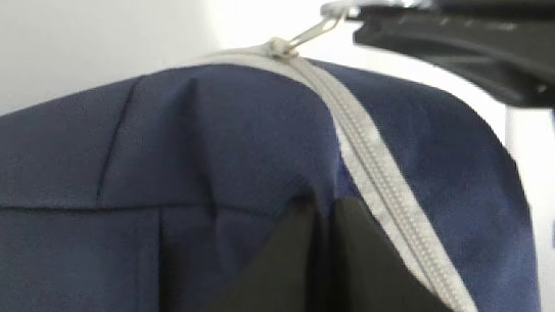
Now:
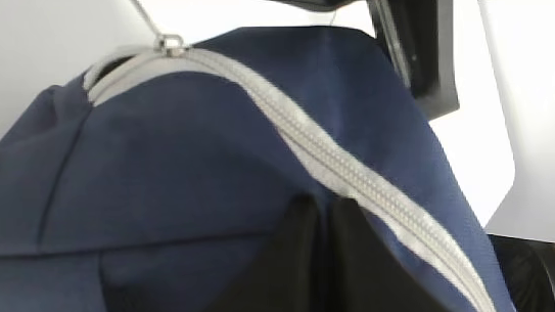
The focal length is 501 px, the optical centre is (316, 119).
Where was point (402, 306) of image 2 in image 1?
on the gripper
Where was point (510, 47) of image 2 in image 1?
[530, 137]
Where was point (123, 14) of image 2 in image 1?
[208, 21]
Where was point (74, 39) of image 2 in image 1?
[157, 35]
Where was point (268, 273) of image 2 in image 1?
on the gripper
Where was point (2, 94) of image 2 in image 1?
[75, 76]
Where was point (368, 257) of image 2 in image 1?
on the gripper
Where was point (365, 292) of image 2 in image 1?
on the gripper
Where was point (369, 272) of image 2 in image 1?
on the gripper
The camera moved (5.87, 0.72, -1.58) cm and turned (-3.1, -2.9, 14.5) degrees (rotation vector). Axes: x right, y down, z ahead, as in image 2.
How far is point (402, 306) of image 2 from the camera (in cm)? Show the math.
Match in image 1: it moves with the camera, so can't triangulate
Estimated depth ≈ 7.4 cm
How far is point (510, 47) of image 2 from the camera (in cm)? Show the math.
Match in image 1: (530, 137)
Lens distortion: small
Corrected for the turn = (530, 137) rotated by (3.1, 2.9, -14.5) degrees = (555, 51)
Parallax in x = 555 - 510 = 45 px
Pixels from centre = 555 - 316 = 239 px
Depth = (focal length · move right - pixels from centre · move ahead) / parallax = (501 · 5.87 - 239 · (-1.58)) / 45 = (2940.87 - (-377.62)) / 45 = 3318.49 / 45 = 73.7 cm
